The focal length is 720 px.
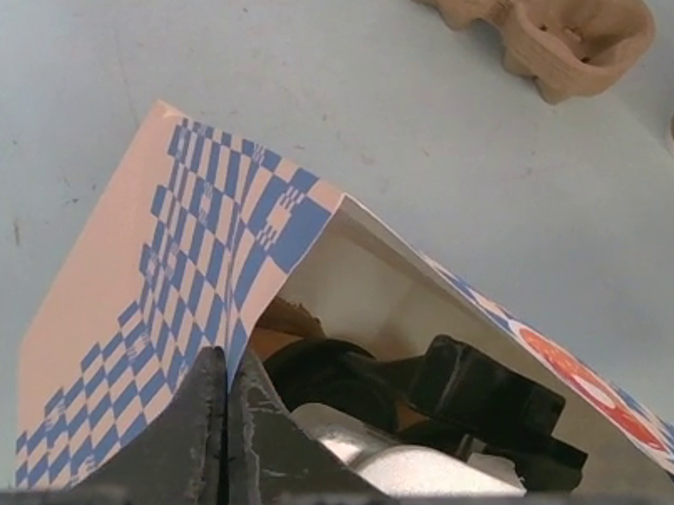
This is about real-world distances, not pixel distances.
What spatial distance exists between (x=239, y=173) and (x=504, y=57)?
53.5cm

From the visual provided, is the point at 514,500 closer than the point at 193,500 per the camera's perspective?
Yes

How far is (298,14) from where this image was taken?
0.649m

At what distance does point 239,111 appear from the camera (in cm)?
59.3

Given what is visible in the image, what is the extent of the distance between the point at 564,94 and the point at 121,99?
0.366 meters

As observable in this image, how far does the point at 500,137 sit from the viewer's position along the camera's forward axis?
637 millimetres

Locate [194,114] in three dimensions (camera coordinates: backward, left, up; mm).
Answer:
(-582, 117, 113)

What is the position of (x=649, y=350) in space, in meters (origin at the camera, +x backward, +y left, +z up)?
(-0.580, -0.234, -0.075)

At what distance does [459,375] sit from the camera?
205 millimetres

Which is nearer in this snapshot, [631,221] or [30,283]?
[30,283]

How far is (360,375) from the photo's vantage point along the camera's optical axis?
0.285m

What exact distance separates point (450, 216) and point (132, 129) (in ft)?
0.865

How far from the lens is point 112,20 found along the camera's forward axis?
60.3cm

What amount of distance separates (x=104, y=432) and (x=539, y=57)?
526 millimetres

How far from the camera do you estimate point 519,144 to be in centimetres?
63.8

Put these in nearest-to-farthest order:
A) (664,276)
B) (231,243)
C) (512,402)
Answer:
(231,243)
(512,402)
(664,276)

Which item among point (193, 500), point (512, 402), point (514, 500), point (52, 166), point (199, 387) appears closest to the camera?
point (514, 500)

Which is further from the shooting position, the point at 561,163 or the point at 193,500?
the point at 561,163

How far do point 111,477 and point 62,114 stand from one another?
20.93 inches

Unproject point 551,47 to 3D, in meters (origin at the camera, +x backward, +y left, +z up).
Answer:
(-0.600, -0.165, 0.161)

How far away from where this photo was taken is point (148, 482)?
3.06 inches

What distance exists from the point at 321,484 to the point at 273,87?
557mm

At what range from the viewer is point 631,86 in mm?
693
